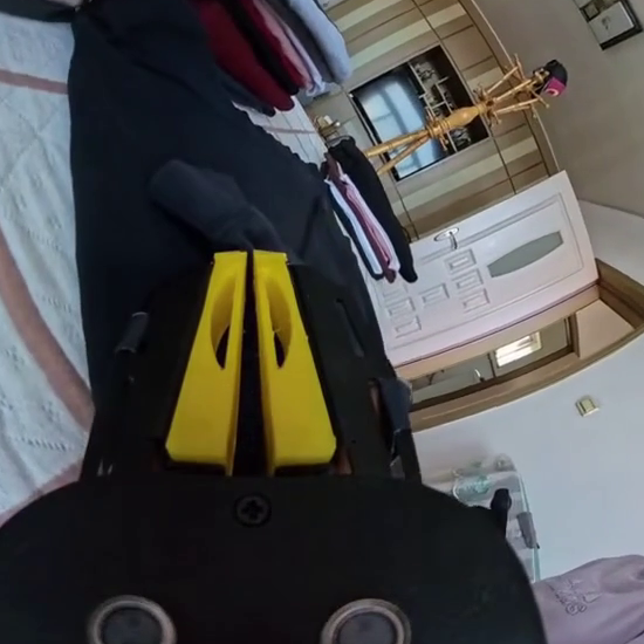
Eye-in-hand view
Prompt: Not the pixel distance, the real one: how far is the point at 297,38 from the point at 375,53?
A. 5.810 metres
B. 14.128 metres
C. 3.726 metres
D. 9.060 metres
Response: C.

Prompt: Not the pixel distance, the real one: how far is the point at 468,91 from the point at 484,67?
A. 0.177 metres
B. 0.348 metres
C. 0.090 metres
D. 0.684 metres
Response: B.

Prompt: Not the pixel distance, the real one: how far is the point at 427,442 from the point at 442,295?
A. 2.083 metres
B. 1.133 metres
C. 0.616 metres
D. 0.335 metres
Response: B.

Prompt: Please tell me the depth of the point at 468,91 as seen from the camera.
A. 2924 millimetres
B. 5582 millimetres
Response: A.

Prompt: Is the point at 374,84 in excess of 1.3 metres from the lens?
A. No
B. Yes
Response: B.

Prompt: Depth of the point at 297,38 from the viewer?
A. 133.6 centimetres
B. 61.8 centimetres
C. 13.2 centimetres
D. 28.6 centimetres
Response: D.

